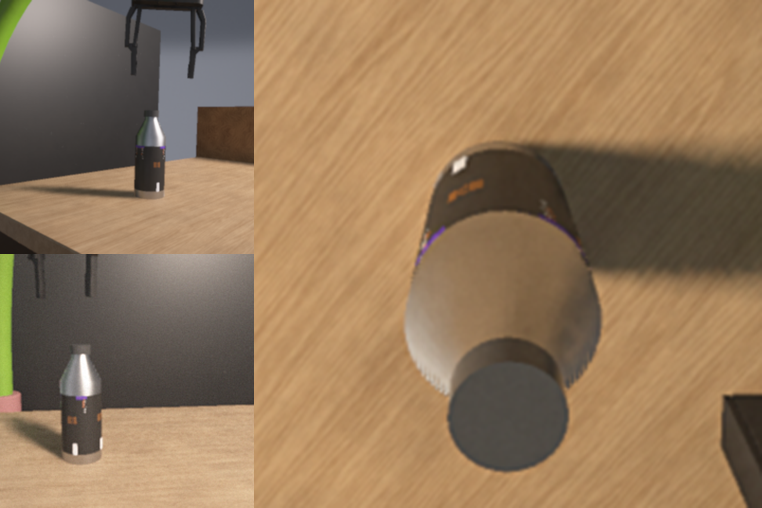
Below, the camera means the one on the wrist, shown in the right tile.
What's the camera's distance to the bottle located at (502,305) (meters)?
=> About 0.224 m
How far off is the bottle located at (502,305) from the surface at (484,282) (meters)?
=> About 0.010 m
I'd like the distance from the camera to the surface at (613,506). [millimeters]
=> About 423 mm
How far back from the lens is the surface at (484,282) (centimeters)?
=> About 23.0 cm
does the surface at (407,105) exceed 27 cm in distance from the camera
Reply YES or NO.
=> YES
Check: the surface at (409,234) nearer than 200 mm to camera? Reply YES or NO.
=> NO
